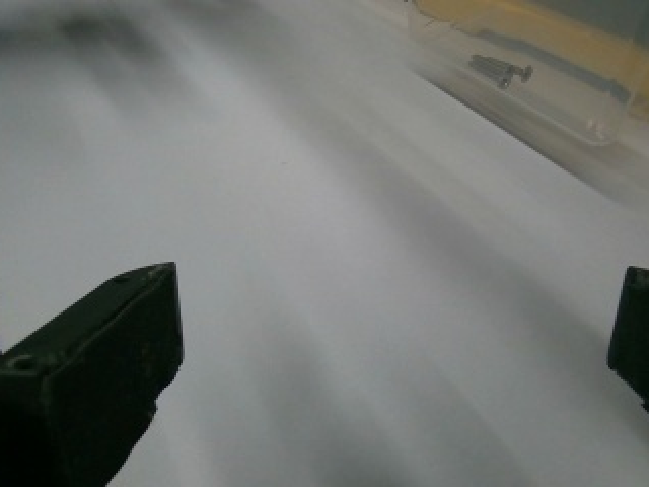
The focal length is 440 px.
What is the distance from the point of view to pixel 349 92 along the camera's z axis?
0.241 m

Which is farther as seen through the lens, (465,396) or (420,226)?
(420,226)

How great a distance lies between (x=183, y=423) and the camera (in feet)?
0.464

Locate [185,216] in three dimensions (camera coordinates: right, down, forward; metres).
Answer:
(-0.061, -0.012, 0.199)

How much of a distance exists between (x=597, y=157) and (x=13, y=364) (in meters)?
0.212

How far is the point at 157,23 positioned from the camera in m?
0.327

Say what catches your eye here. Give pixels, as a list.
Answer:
- pulled-out drawer [572, 70]

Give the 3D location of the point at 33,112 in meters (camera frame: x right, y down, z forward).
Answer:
(-0.173, -0.078, 0.271)

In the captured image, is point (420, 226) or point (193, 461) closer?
point (193, 461)

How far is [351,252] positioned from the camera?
0.173 meters

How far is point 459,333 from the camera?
14.6 cm

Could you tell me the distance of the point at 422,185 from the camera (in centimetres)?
19.1

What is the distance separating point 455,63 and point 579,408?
18.5 centimetres

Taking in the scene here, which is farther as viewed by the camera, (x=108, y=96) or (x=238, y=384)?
(x=108, y=96)

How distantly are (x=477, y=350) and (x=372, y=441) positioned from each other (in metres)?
0.045

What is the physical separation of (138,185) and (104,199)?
1.7cm

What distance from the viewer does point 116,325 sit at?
0.228 ft

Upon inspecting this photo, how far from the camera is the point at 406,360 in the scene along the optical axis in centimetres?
14.3
